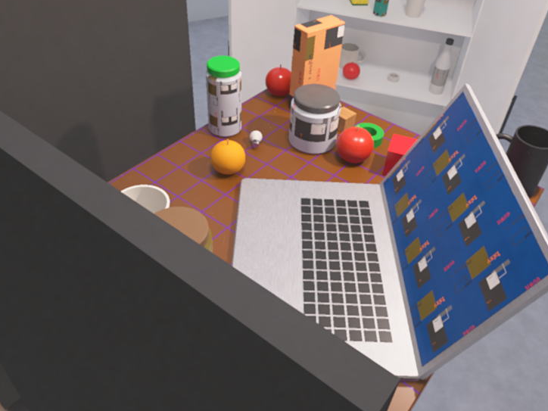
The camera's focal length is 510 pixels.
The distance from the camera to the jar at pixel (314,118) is 88.1 centimeters.
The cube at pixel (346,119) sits 97.2 centimeters from the camera.
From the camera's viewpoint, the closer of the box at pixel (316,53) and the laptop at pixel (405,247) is the laptop.
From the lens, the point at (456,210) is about 65.0 centimeters away.
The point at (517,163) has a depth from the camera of 83.1 centimeters.
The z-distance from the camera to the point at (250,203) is 81.6 centimeters.
